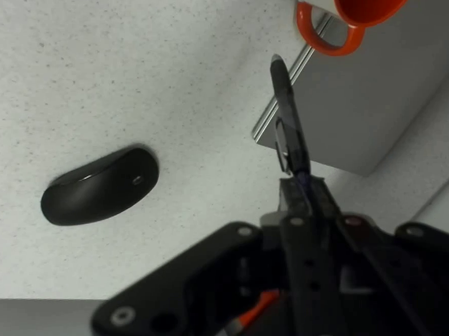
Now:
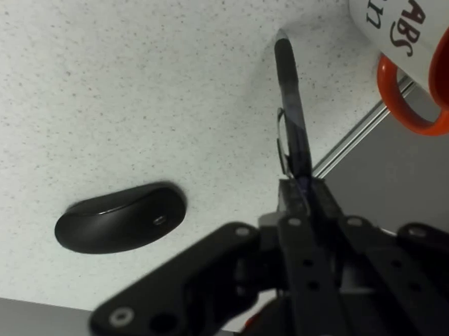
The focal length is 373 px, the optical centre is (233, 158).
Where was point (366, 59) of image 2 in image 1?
[287, 11]
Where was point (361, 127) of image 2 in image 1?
[293, 71]
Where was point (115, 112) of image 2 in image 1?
[86, 79]
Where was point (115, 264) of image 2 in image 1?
[98, 241]
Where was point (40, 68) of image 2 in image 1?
[16, 42]
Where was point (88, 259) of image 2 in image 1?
[72, 238]
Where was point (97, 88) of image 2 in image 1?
[68, 57]
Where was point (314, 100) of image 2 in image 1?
[252, 52]
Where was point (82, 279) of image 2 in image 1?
[67, 263]
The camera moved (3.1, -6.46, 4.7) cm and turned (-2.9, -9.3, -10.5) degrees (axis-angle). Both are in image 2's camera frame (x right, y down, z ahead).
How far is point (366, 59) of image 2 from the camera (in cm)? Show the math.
Same point in image 1: (287, 11)
Lens distortion: small
With the camera's turn undone = (287, 11) rotated by (2.9, 9.3, 10.5) degrees = (382, 1)
Shift in y = 1 - 59 = -58 px
Pixels from centre = 1 - 158 = -157 px
Depth = (focal length * move down - pixels from centre * move ahead) / shift = (373 * (-6.46) - (-157) * 4.7) / (-58) = (-2409.58 - (-737.9)) / (-58) = -1671.68 / (-58) = 28.8 cm
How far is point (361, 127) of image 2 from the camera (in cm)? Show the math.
Same point in image 1: (293, 71)
Lens distortion: small
With the camera's turn undone = (293, 71) rotated by (2.9, 9.3, 10.5) degrees = (376, 65)
Shift in y = 65 - 127 = -62 px
Pixels from centre = 65 - 158 = -93 px
Depth = (focal length * move down - pixels from centre * move ahead) / shift = (373 * (-6.46) - (-93) * 4.7) / (-62) = (-2409.58 - (-437.1)) / (-62) = -1972.48 / (-62) = 31.8 cm
